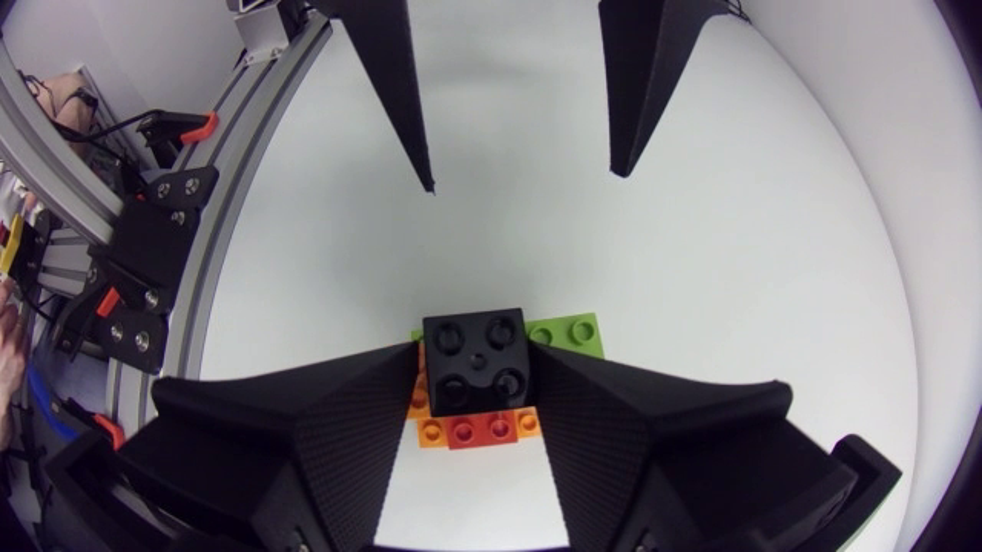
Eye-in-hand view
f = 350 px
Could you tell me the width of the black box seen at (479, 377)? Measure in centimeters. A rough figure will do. I'd estimate 4cm.
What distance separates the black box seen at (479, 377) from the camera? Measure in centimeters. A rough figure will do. Estimated at 13cm.
